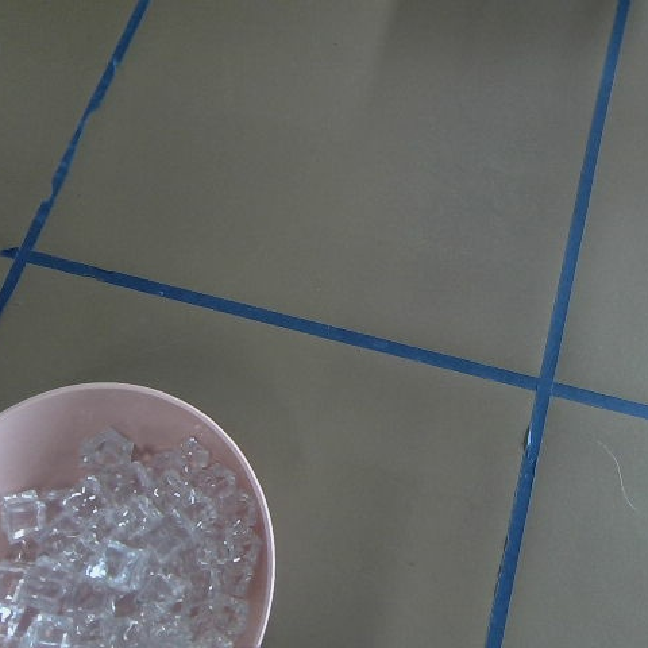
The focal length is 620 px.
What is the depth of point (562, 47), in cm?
52.5
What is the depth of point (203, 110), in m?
0.509
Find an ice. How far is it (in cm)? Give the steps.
Location: (23, 512)
Edges: (17, 493), (27, 535)
Size in the image = √((27 − 17)² + (535 − 493)²) = 43 px
Real size ≈ 2.6 cm
Distance from the camera = focal length × real size / size in the image = 620 × 2.6 / 43 = 37.5 cm
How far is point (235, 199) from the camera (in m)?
0.486
